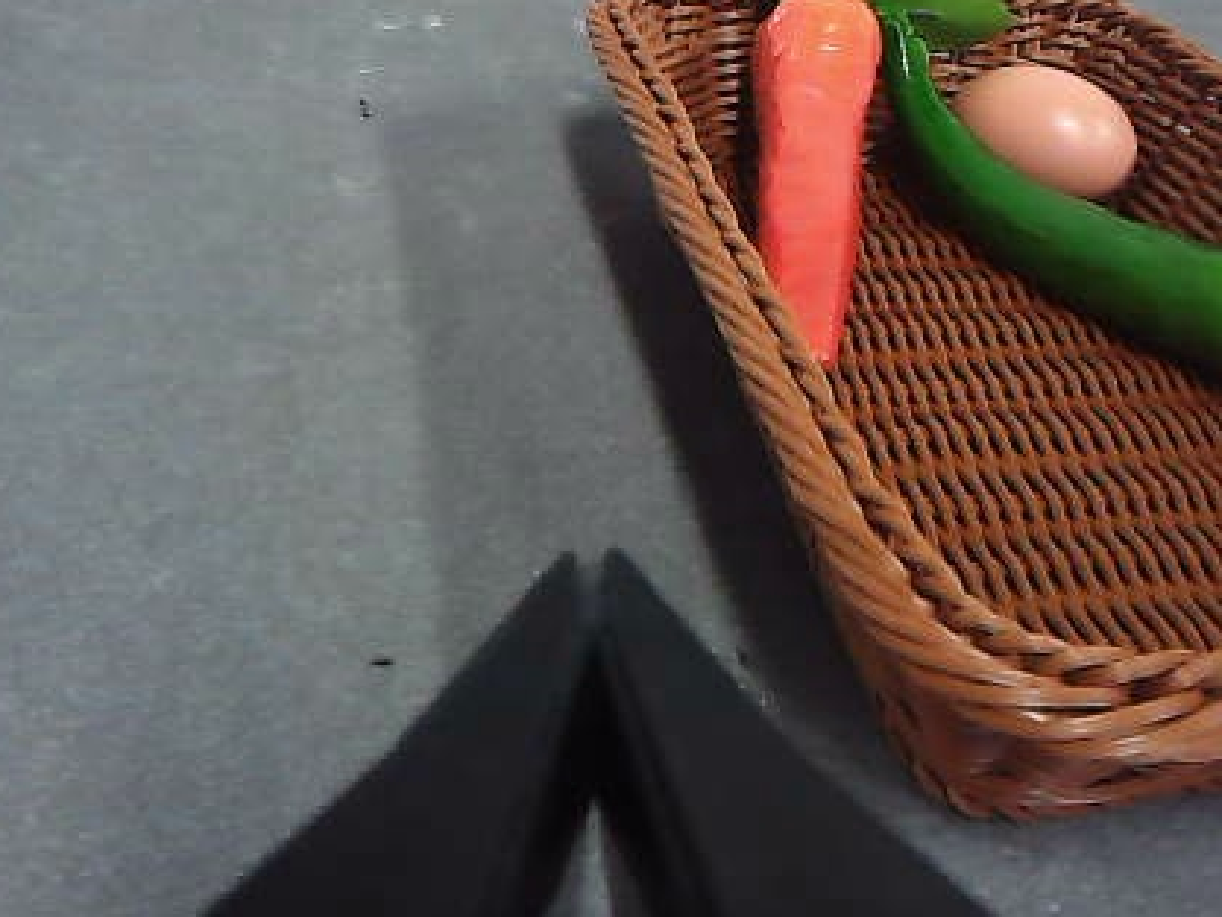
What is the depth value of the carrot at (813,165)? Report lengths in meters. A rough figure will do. 0.37
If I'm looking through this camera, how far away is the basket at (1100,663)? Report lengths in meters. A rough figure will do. 0.20
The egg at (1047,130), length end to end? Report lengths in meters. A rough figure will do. 0.06
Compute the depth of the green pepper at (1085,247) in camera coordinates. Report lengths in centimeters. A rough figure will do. 37
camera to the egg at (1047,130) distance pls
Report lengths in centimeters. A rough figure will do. 41
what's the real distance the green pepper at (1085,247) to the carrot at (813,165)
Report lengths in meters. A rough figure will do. 0.08
